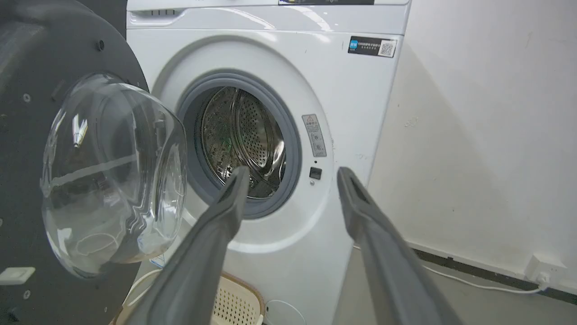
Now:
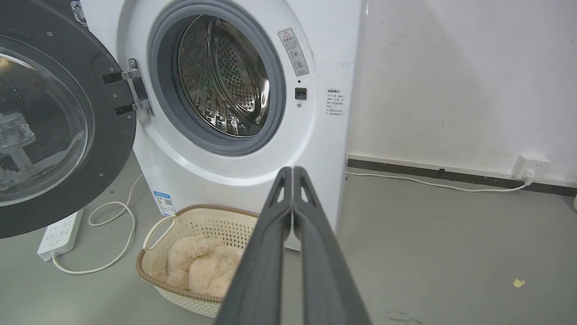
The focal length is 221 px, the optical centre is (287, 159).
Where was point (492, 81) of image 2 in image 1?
[505, 176]
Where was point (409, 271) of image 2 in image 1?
out of view
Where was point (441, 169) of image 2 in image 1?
[450, 258]
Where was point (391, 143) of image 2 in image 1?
[399, 221]
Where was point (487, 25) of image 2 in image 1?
[501, 124]
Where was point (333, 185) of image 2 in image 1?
[336, 271]
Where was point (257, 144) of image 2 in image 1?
[265, 211]
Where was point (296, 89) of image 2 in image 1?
[312, 168]
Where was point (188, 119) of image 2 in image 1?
[200, 172]
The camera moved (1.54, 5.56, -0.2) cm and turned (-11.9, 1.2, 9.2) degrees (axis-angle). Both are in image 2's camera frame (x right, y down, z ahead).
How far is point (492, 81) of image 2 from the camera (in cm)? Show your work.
Same point in image 1: (505, 176)
Lens distortion: too large to triangulate
Depth ≈ 72.2 cm
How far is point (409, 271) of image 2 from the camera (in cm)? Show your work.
Same point in image 1: out of view, so can't triangulate
Depth ≈ 60.6 cm
